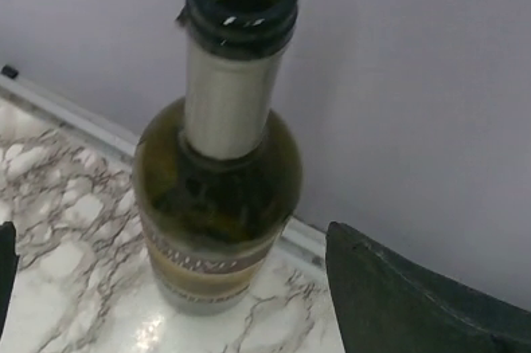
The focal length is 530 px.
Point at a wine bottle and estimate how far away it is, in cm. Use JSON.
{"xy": [217, 176], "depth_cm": 19.2}
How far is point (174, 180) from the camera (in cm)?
20.3
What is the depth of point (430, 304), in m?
0.088
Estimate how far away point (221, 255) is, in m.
0.220
